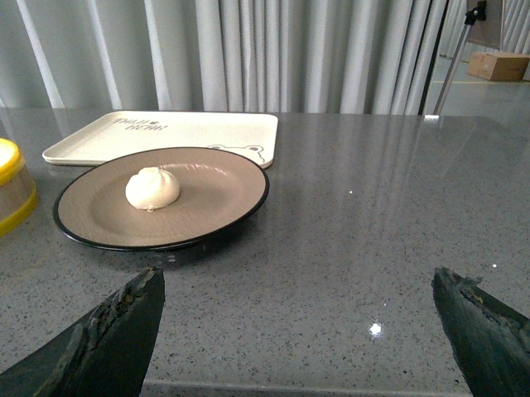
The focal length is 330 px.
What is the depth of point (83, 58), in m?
0.798
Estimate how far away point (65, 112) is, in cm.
80.0
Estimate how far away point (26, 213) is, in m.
0.400
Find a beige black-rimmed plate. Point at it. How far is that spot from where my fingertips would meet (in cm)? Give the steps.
Where the fingertips would meet: pixel (291, 276), depth ≈ 10.0 cm
Beige black-rimmed plate: pixel (224, 186), depth ≈ 40.9 cm
Forward = object depth - fingertip depth = 40.9 - 10.0 = 30.9 cm
Right of the fingertips ≈ -5.9 cm
Down from the fingertips ≈ -4.3 cm
Distance = √(forward² + right² + down²) = √(30.9² + (-5.9)² + (-4.3)²) = 31.8 cm
